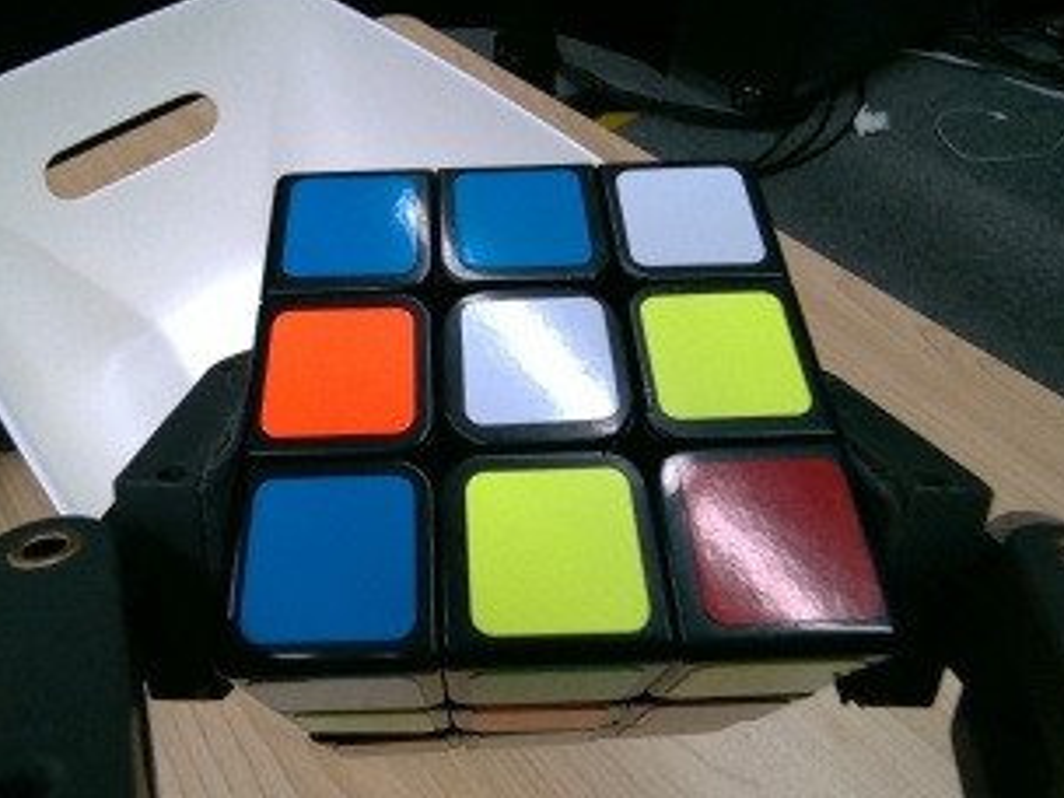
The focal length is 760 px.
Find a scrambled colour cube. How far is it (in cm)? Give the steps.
Pixel: (537, 425)
Edges: (239, 465), (840, 442)
Span in pixels = √((840 − 239)² + (465 − 442)²) = 601 px
Real span ≈ 5.9 cm
Distance from the camera = focal length × real span / span in pixels = 760 × 5.9 / 601 = 7.5 cm
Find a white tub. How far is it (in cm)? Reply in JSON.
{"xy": [78, 292], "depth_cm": 36.3}
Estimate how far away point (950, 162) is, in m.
1.38
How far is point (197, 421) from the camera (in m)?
0.08
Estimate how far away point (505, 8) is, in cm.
133.8
